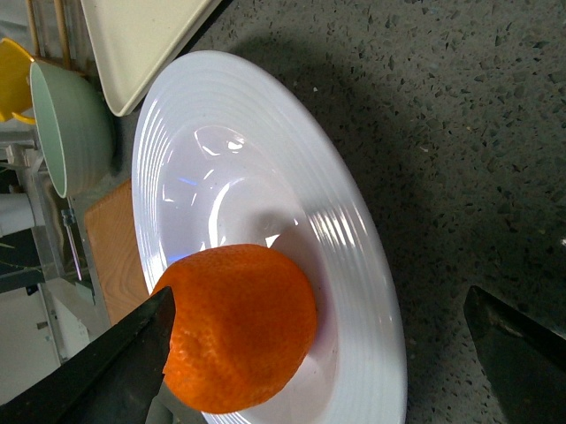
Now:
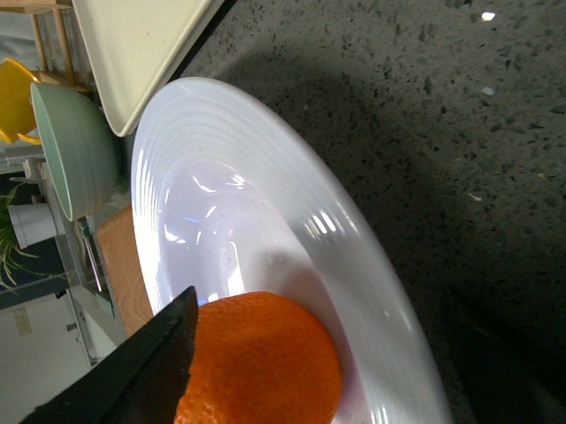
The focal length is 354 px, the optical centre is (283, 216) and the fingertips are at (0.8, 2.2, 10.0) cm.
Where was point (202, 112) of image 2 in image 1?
[210, 80]
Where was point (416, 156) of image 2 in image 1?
[381, 120]
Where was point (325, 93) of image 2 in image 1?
[311, 71]
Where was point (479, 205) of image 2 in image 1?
[427, 155]
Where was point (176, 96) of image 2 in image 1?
[186, 67]
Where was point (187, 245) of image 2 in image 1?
[182, 205]
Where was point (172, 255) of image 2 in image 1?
[167, 214]
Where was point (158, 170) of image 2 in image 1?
[162, 135]
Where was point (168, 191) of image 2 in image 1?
[170, 155]
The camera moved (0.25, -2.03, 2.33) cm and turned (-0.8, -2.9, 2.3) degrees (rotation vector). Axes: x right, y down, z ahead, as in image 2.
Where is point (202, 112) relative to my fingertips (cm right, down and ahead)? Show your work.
Match in image 1: (210, 80)
Lens distortion: small
Without the rotation = (210, 80) rotated by (0.8, 2.9, -2.3) degrees = (223, 78)
Shift in y = 78 - 112 = -34 px
Pixels from centre = 78 - 216 = -138 px
Depth = (focal length * move down - pixels from centre * move ahead) / shift = (354 * (-2.03) - (-138) * 2.33) / (-34) = (-718.62 - (-321.54)) / (-34) = -397.08 / (-34) = 11.7 cm
Right of the camera = (x - centre x) * depth / focal length = (202 - 283) * 11.7 / 354 = -2.7 cm
Down from the camera = (y - centre y) * depth / focal length = (112 - 216) * 11.7 / 354 = -3.4 cm
From the fingertips = (right, down, depth) - fingertips = (-2.7, -3.4, 11.7) - (0.8, 2.2, 10.0) = (-3.5, -5.6, 1.7) cm
Would closing now pinch that exact spot? no
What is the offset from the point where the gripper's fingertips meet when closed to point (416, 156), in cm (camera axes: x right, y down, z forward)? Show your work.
Match in image 1: (381, 120)
Lens distortion: small
Without the rotation = (381, 120) rotated by (0.8, 2.9, -2.3) degrees = (397, 109)
Shift in y = 109 - 156 = -47 px
Pixels from centre = 109 - 216 = -107 px
Depth = (focal length * move down - pixels from centre * move ahead) / shift = (354 * (-2.03) - (-107) * 2.33) / (-47) = (-718.62 - (-249.31)) / (-47) = -469.31 / (-47) = 10.0 cm
Right of the camera = (x - centre x) * depth / focal length = (416 - 283) * 10.0 / 354 = 3.8 cm
Down from the camera = (y - centre y) * depth / focal length = (156 - 216) * 10.0 / 354 = -1.7 cm
From the fingertips = (right, down, depth) - fingertips = (3.8, -1.7, 10.0) - (0.8, 2.2, 10.0) = (3.0, -3.9, 0.0) cm
Would closing now pinch that exact spot? no
